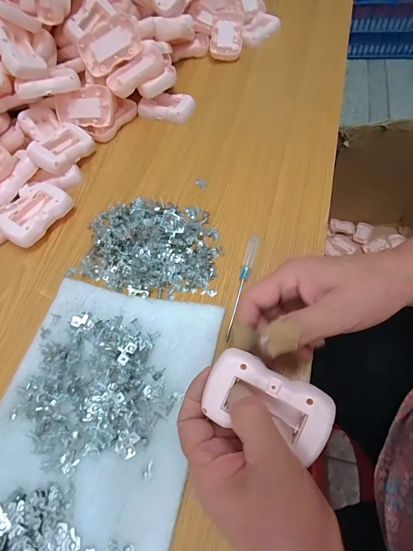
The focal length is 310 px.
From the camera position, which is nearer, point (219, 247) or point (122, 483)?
point (122, 483)

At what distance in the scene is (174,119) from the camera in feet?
1.551

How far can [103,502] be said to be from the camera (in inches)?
9.61

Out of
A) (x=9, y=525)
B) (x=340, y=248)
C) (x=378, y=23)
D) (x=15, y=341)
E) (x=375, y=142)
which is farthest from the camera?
(x=378, y=23)

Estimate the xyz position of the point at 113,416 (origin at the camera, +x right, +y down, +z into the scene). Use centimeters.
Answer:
(-8.0, 12.2, 26.9)

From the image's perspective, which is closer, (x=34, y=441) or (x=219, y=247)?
(x=34, y=441)

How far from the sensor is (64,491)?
0.823 feet

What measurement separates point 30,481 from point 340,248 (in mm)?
1112

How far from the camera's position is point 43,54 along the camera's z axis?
18.34 inches

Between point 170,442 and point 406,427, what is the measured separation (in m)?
0.245

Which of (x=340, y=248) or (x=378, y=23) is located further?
(x=378, y=23)

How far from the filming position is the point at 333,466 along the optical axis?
0.861 metres

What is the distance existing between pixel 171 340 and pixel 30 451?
5.90 inches

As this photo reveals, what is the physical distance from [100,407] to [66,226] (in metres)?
0.241

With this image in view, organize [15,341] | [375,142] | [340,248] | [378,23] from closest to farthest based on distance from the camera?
[15,341], [375,142], [340,248], [378,23]

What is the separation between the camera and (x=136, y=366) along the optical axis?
0.286 meters

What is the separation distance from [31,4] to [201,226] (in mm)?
417

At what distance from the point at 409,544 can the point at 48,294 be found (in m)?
0.427

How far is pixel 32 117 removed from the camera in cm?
46.9

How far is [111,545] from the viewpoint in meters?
0.230

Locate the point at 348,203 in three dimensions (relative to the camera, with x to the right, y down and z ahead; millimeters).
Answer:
(472, -241, 1033)

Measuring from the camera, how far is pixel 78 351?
30.2cm

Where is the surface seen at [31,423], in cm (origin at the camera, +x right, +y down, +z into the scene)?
(-15.6, 13.2, 27.7)
